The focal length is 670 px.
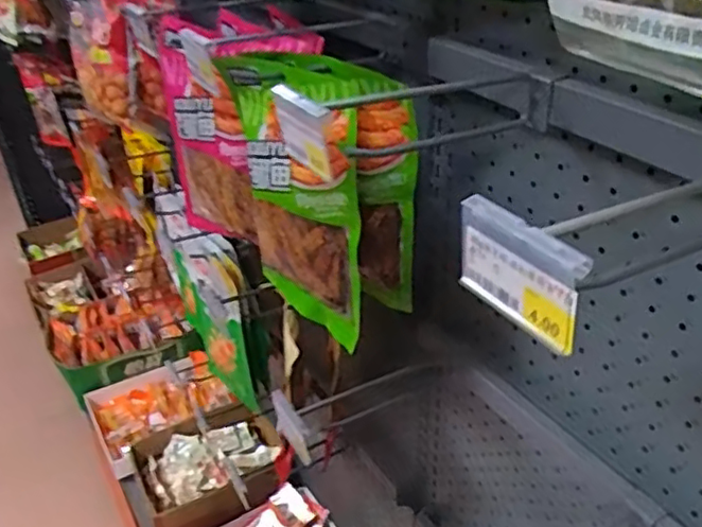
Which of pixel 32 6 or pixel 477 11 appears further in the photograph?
pixel 32 6

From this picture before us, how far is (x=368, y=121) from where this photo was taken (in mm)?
588

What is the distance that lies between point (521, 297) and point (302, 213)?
1.193 feet

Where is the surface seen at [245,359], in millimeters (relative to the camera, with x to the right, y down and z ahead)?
(-147, 134, 933)

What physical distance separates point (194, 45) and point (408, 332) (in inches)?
15.53

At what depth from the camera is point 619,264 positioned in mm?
500

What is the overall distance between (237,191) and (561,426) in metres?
0.403

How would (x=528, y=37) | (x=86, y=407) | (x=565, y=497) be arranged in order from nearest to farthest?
(x=528, y=37), (x=565, y=497), (x=86, y=407)

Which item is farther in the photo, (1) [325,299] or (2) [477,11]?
(1) [325,299]

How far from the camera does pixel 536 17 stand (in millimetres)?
493

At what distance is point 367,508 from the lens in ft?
4.395

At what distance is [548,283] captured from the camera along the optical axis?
0.251 meters

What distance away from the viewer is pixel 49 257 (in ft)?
6.079

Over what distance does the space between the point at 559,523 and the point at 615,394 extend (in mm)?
193

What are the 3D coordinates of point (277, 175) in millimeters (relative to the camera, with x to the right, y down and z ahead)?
(-68, -81, 618)

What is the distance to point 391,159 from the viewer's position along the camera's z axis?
1.988ft

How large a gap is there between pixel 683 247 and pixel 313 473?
3.520 ft

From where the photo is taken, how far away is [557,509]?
0.663 m

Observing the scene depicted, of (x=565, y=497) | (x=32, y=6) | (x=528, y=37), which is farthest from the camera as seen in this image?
(x=32, y=6)

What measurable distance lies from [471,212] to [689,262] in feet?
0.793

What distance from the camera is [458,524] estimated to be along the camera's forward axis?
84.7cm

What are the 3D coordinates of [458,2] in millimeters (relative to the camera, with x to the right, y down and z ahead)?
(91, -222, 571)
